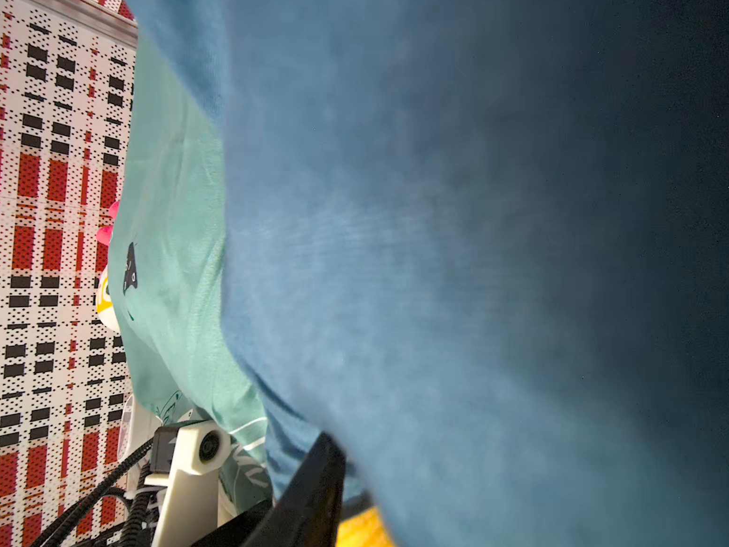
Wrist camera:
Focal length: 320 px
Prompt: Guess how far the spot at column 42, row 7 is from the lens. Report lengths in millimetres. Format: JSON
Response: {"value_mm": 617}

Prompt: Guess how far the spot at column 61, row 302 is from the lens. Report lengths in millimetres. Format: JSON
Response: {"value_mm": 653}

Prompt: Guess how far the spot at column 508, row 497 is from the lens. Report lengths in millimetres. Format: JSON
Response: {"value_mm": 65}

Prompt: Guess how far the spot at column 20, row 535 is from the lens. Report lengths in millimetres. Format: JSON
Response: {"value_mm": 616}

Prompt: Guess how far the spot at column 91, row 259 is from the lens. Report lengths in millimetres. Format: JSON
Response: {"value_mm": 680}

Prompt: Guess how far the spot at column 101, row 172 is from the lens. Report lengths in millimetres. Format: JSON
Response: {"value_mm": 684}

Prompt: From the camera, how far is the spot at column 86, row 345 in millimetres? Format: JSON
Response: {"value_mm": 679}

